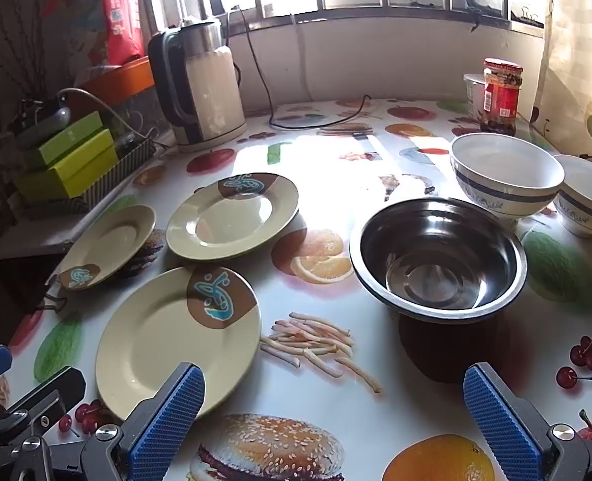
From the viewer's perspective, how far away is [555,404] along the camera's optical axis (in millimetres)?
126

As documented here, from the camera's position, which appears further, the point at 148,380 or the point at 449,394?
the point at 148,380

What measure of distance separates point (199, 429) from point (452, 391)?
0.534 ft

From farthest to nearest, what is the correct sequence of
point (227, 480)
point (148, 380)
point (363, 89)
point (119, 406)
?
point (363, 89)
point (148, 380)
point (119, 406)
point (227, 480)

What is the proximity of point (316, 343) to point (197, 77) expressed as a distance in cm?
48.2

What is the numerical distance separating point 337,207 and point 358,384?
0.637 feet

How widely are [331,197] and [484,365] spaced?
0.273 meters

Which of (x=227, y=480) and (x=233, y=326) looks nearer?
(x=227, y=480)

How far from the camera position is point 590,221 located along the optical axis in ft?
0.628

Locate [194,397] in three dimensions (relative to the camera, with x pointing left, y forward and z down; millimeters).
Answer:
(38, 97, 54)

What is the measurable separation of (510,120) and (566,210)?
0.873 feet

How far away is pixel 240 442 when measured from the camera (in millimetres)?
159

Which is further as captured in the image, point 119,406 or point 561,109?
point 561,109

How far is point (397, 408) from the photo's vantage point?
15.9cm

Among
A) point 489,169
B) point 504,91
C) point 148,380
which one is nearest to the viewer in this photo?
point 148,380

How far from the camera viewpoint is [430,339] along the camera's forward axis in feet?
0.623

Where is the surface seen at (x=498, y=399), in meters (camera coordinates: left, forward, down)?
(-0.059, 0.069, 0.046)

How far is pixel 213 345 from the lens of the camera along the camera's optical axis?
0.216 meters

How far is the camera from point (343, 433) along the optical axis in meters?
0.154

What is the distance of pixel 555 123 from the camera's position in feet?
1.471

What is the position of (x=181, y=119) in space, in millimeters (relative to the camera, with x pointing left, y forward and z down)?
(193, 470, -202)

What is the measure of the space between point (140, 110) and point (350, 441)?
0.773 metres

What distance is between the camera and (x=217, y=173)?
1.464 ft
